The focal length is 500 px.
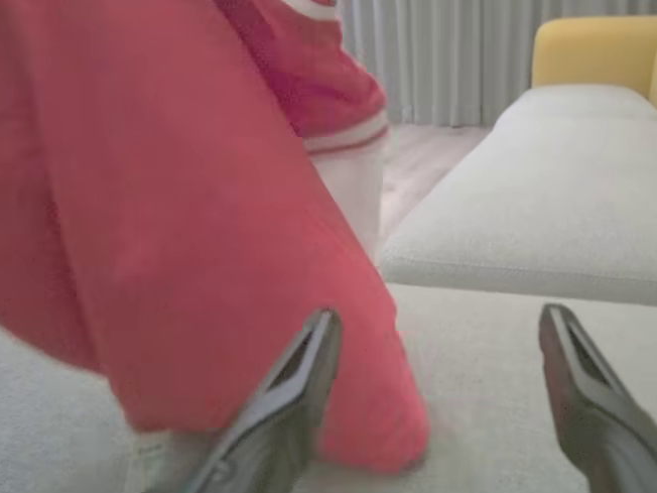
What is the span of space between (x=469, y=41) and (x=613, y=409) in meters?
3.766

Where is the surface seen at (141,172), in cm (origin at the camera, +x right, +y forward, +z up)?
(-6.5, 19.6, 2.6)

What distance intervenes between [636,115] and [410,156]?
1409 millimetres

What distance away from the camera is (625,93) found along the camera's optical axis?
2009 mm

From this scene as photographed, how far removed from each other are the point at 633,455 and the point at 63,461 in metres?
0.299

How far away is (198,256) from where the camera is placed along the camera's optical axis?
201 mm

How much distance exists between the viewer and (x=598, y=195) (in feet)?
2.194

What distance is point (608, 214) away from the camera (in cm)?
60.5

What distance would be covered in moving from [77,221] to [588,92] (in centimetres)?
225.9

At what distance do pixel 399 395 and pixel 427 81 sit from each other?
12.224 feet

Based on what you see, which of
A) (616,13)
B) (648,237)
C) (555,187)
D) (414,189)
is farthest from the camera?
(616,13)

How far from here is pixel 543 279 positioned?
0.544 meters

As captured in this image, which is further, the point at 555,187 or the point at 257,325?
the point at 555,187

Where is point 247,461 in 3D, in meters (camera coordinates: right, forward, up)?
(-0.012, 0.074, -0.031)

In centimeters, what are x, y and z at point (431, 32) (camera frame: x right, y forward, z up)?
(72.9, 353.4, 150.6)

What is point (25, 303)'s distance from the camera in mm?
225

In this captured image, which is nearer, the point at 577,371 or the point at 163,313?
the point at 577,371

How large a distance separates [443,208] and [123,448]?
54.5cm

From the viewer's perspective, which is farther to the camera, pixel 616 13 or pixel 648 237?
pixel 616 13

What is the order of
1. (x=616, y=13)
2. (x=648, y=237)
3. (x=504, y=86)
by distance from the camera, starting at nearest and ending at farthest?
(x=648, y=237), (x=616, y=13), (x=504, y=86)

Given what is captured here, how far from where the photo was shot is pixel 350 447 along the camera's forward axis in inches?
9.10

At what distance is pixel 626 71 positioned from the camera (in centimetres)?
228.7

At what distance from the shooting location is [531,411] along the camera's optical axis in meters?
0.256
